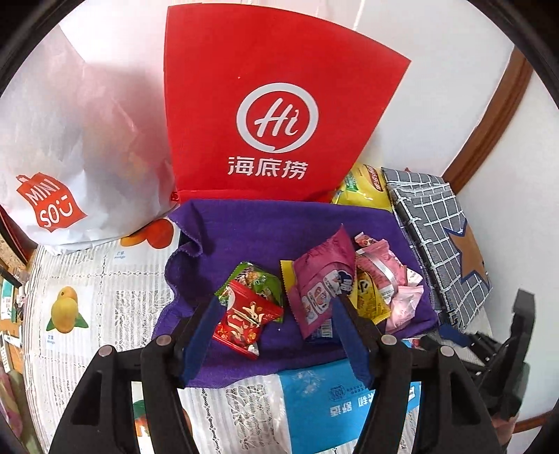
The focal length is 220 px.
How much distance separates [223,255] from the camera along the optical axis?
0.874ft

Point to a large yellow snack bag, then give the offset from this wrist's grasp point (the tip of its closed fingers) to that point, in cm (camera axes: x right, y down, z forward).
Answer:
(363, 188), offset (15.4, -12.8, 21.5)

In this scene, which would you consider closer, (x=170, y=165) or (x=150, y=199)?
(x=150, y=199)

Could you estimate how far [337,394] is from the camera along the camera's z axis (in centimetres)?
14.5

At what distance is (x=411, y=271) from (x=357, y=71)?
27.6cm

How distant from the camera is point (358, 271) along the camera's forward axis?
0.22 m

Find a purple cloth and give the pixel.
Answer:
(265, 227)

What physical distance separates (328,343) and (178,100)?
29.8 centimetres

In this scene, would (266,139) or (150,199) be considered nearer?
(266,139)

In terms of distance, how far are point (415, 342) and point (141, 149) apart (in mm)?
412

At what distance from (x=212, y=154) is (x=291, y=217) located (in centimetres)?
14.3

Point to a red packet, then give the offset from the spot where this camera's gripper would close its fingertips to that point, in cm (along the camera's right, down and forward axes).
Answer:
[244, 321], offset (-2.9, 3.8, 5.7)

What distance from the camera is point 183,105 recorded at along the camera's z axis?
0.16m

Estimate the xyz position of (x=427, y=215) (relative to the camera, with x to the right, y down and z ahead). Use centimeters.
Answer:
(32.2, -5.7, 37.1)

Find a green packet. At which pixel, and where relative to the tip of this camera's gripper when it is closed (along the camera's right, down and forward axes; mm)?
(258,279), offset (-16, 2, 77)

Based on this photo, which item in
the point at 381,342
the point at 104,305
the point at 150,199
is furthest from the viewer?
the point at 150,199

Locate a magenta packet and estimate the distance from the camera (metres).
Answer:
(321, 279), 0.208 metres

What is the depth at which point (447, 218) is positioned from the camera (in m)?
0.38

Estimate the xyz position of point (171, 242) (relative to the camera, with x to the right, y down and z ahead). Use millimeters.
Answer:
(-140, 0, 266)

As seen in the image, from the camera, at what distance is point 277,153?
0.23 metres

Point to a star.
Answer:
[472, 254]

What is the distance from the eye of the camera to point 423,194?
0.38 m

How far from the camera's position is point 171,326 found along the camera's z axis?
17.1 centimetres
